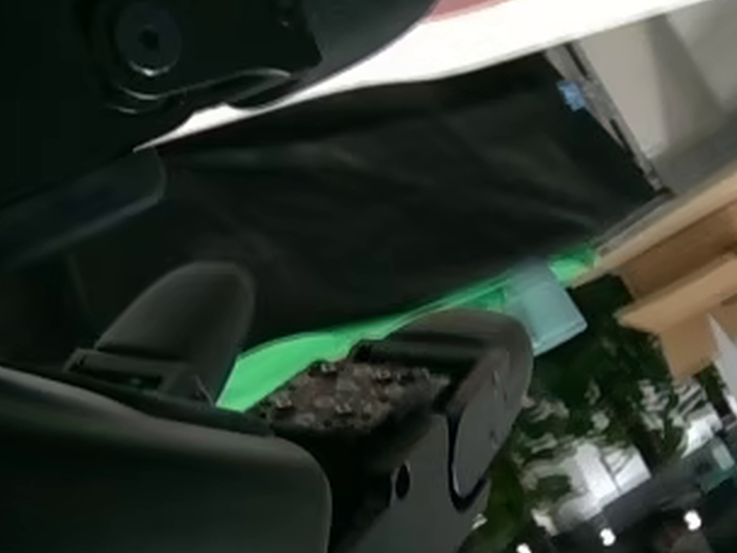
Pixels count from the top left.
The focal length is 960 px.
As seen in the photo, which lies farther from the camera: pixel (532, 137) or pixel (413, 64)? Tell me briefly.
Of pixel (532, 137) and pixel (413, 64), the one sitting further away is pixel (532, 137).

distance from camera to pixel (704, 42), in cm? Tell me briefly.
The distance between the lens and pixel (704, 42) is 201.0 centimetres.

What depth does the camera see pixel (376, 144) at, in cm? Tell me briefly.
Pixel (376, 144) has a depth from the camera of 94.3 centimetres.

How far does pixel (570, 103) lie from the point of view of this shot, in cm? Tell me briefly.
From the lens, pixel (570, 103) is about 114.1 centimetres away.

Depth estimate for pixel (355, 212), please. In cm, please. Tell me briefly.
The camera sees pixel (355, 212) at a depth of 90.5 centimetres.

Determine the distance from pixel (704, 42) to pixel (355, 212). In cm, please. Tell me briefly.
A straight line from pixel (704, 42) to pixel (355, 212) would be 139.2 centimetres long.

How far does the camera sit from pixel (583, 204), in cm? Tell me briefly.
Pixel (583, 204) appears at a camera distance of 106.3 centimetres.

